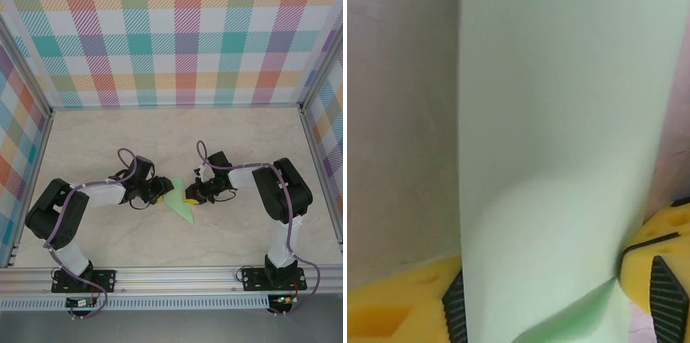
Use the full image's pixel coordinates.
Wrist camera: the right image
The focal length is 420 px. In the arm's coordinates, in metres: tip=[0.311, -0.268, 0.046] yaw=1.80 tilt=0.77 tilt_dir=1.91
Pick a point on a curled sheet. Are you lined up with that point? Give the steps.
Curled sheet: pixel (558, 130)
Spot straight below the gripper: (505, 233)
Error right in the picture ≈ 0.020 m
Error up in the picture ≈ 0.022 m
Picture right, in the arm's axes = (cos(yaw), sin(yaw)) = (cos(1.80), sin(1.80)) = (-0.227, 0.974)
Picture up, in the arm's axes = (-sin(yaw), cos(yaw)) = (-0.974, -0.227)
Move = error right · picture right + error up · picture up = 0.020 · (-0.227, 0.974) + 0.022 · (-0.974, -0.227) = (-0.026, 0.014) m
Target = tip + move = (0.311, -0.268) + (-0.026, 0.014) = (0.285, -0.254) m
Distance to move = √((-0.026)² + 0.014²) = 0.030 m
Lined up (within 0.02 m)? 0.030 ≥ 0.02, so no
